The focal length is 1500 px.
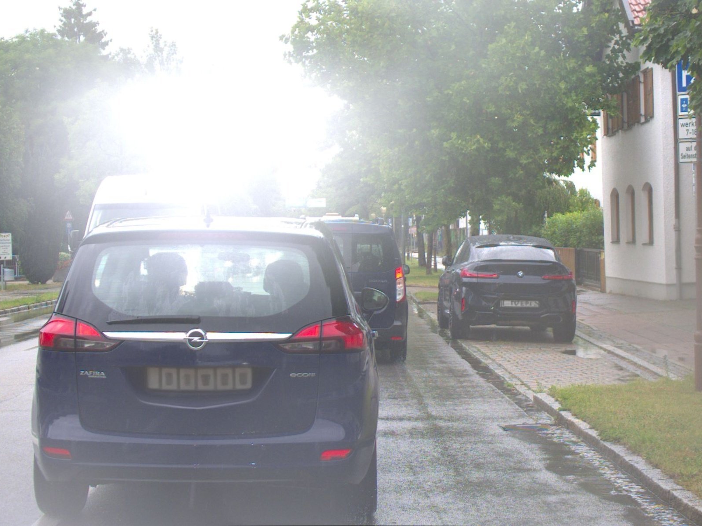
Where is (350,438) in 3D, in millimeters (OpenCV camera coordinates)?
(-4, 836, 7209)

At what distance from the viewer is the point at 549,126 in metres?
33.7

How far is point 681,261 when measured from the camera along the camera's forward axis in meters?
33.9

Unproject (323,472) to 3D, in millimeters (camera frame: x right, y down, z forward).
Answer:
(-130, 991, 7165)

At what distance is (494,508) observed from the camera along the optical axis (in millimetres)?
8661

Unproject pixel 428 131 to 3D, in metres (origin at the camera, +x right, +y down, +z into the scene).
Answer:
(1.81, -3.04, 34.89)

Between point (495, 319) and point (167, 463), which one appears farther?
point (495, 319)

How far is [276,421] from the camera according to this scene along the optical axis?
23.8 ft

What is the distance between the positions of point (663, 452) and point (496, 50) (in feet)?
87.4

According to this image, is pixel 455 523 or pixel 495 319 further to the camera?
pixel 495 319

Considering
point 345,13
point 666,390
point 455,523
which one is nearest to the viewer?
point 455,523

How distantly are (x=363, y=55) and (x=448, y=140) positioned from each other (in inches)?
131

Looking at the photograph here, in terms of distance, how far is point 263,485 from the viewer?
7.08 meters

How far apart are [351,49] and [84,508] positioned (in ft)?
89.8

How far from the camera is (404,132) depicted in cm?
3519

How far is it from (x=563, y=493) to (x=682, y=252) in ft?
83.6

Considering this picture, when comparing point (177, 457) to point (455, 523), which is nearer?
point (177, 457)

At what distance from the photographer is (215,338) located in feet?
23.6

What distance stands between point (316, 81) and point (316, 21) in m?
4.60

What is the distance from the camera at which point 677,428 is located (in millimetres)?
11264

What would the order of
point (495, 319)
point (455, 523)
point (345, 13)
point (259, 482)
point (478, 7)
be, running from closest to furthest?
point (259, 482) < point (455, 523) < point (495, 319) < point (478, 7) < point (345, 13)

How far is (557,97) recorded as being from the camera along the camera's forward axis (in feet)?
113

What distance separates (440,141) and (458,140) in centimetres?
284
